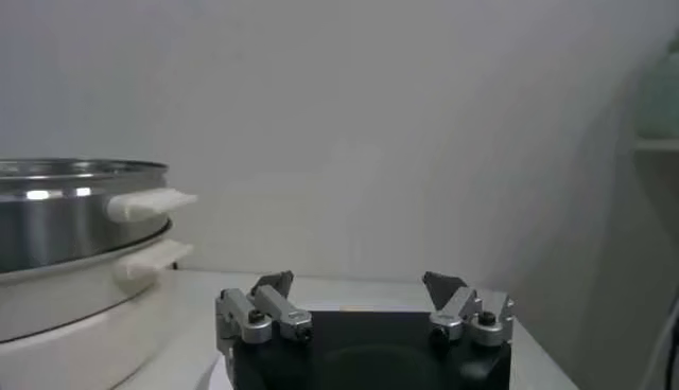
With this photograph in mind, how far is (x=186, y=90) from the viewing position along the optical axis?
0.659m

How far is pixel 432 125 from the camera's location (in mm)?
603

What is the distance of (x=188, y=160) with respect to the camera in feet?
2.212

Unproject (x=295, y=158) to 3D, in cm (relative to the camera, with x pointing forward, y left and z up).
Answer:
(64.4, 8.8, 7.4)

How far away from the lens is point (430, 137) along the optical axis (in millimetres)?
606

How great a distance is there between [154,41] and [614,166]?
844mm

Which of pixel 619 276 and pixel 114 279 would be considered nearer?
pixel 114 279

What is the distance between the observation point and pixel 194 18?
64.1 cm

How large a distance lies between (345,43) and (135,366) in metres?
0.549

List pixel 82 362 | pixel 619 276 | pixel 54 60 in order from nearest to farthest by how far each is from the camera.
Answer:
pixel 82 362
pixel 619 276
pixel 54 60

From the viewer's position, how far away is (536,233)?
1.994 ft

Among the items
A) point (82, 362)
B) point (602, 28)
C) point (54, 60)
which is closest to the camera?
point (82, 362)

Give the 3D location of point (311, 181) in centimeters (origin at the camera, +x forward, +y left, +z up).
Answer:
(64.6, 5.9, 3.2)

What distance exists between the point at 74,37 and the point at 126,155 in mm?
248

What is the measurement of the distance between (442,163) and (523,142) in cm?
13.6

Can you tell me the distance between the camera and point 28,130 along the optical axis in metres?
0.720

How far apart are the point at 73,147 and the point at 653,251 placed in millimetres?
1094

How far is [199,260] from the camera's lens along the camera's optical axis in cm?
69.4

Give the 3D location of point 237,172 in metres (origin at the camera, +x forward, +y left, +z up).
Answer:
(0.663, 0.201, 0.051)

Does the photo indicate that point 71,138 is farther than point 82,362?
Yes

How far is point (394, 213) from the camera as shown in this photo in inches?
25.07

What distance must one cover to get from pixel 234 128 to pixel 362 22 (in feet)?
0.965

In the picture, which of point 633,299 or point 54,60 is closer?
point 633,299
